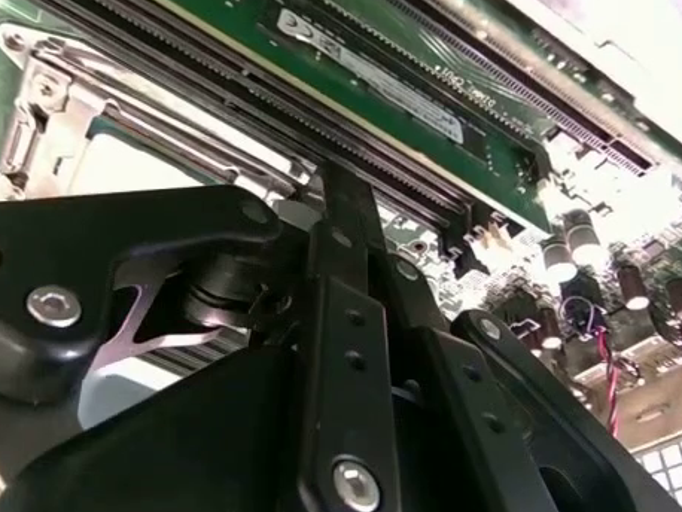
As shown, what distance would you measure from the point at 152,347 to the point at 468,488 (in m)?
0.057

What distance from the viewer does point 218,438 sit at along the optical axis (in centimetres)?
6.8

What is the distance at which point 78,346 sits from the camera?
0.220ft

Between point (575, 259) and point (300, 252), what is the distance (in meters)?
0.093

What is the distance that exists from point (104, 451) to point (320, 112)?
0.105 metres

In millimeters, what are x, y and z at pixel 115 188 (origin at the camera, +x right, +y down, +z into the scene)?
(-65, -19, 164)

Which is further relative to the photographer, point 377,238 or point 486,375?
point 377,238

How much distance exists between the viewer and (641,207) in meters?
0.167

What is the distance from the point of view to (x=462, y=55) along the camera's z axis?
0.137m

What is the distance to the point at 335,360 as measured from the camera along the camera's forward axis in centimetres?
8.0

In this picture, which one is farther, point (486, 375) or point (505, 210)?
point (505, 210)

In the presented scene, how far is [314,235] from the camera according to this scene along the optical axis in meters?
0.113

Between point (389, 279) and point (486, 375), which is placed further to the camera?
point (389, 279)

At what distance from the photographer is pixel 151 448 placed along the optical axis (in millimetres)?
63

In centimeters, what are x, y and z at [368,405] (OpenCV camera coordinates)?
(0.3, 1.9, 7.5)

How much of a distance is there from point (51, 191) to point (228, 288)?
93 mm

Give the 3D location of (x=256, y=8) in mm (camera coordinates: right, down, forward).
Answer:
(-17, -49, 114)

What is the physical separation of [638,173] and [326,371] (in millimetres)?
106

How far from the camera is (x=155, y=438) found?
6.4 cm

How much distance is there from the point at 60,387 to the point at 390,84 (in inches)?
3.58

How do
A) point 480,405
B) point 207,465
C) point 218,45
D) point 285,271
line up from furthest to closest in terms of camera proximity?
point 218,45, point 285,271, point 480,405, point 207,465

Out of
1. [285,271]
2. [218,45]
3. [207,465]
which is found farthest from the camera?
[218,45]

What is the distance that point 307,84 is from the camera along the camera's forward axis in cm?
11.0
